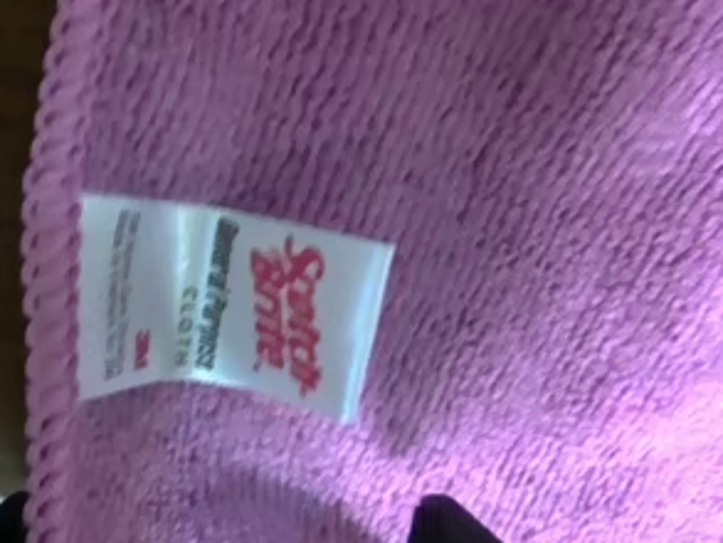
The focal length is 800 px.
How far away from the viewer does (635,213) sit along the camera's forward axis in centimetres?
10.5

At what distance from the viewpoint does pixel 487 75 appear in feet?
0.305

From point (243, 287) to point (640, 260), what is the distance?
5.1 cm

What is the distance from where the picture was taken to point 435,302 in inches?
3.98

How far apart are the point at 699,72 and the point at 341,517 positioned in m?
0.070

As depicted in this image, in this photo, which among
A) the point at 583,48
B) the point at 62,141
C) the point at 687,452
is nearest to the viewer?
the point at 62,141

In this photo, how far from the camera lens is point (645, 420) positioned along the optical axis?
0.119 m

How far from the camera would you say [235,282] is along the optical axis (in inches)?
3.56

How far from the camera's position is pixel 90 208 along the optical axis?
0.257 feet

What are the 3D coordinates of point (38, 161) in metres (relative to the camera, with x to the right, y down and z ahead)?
(-0.032, -0.011, 0.074)

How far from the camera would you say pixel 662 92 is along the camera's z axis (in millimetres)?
100

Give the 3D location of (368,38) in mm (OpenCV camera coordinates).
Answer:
(0, -25, 87)

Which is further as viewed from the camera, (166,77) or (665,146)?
(665,146)

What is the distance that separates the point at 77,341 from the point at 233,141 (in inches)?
1.06

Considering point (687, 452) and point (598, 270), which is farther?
point (687, 452)

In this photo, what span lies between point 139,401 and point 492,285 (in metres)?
0.045

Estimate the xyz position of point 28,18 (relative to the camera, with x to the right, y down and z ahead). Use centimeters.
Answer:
(-3.4, -2.6, 7.7)

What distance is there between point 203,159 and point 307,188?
0.013m

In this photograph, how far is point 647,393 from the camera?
0.383 feet

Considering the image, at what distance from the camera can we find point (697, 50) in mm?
99

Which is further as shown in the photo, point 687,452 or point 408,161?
point 687,452

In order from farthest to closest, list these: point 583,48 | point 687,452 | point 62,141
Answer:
1. point 687,452
2. point 583,48
3. point 62,141

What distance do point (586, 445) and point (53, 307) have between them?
0.076 meters
